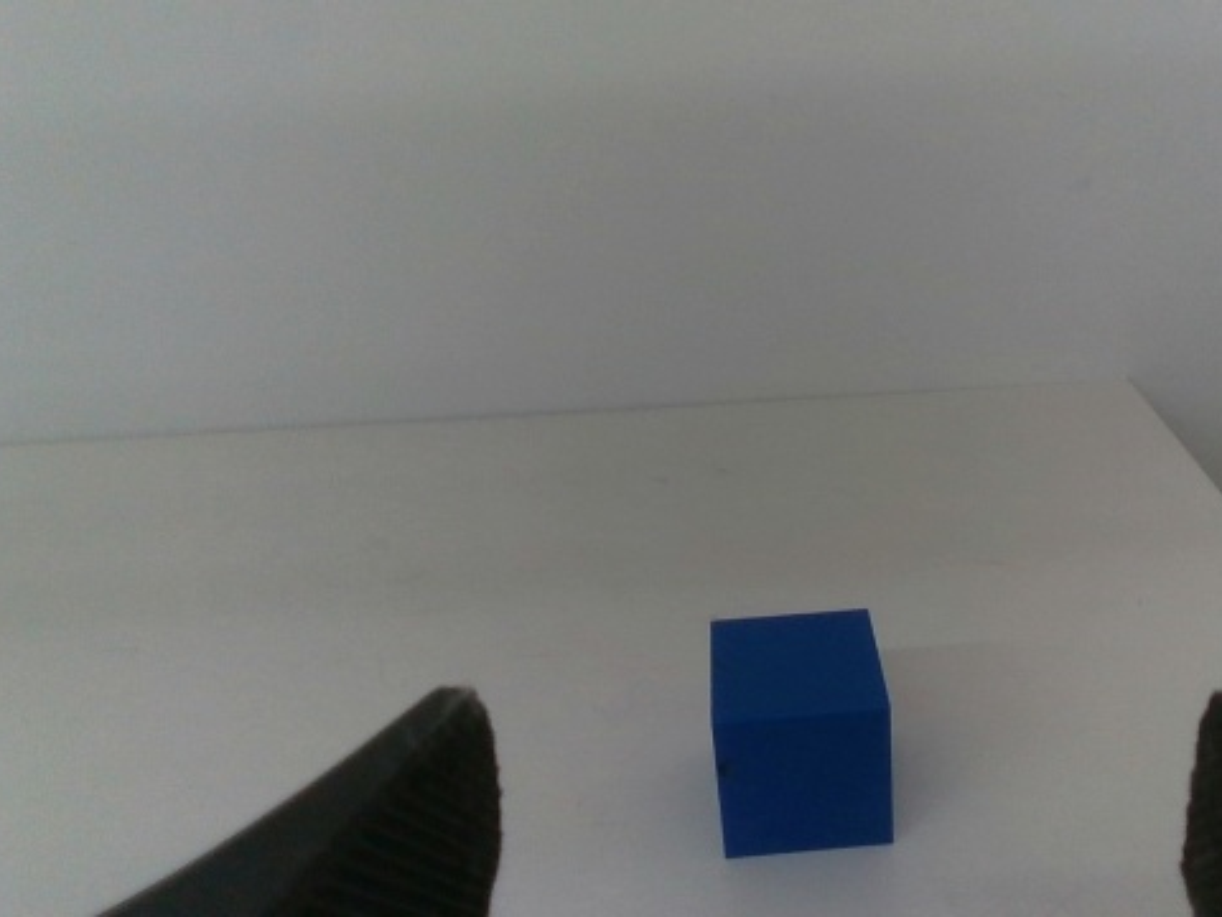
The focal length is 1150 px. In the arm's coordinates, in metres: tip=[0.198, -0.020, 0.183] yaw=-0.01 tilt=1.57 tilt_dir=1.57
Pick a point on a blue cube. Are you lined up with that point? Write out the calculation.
Blue cube: pixel (800, 727)
Spot straight below the gripper: below the image
Error right in the image ≈ -0.012 m
Error up in the image ≈ 0.170 m
Image right, in the arm's axes = (cos(yaw), sin(yaw)) = (cos(-0.01), sin(-0.01)) = (1.000, -0.010)
Image up, in the arm's axes = (-sin(yaw), cos(yaw)) = (0.010, 1.000)
Move = error right × image right + error up × image up = -0.012 × (1.000, -0.010) + 0.170 × (0.010, 1.000) = (-0.010, 0.170) m
Goal = tip + move = (0.198, -0.020) + (-0.010, 0.170) = (0.188, 0.150) m
Distance to move = √((-0.010)² + 0.170²) = 0.170 m
Lined up (within 0.02 m)? 0.170 ≥ 0.02, so no
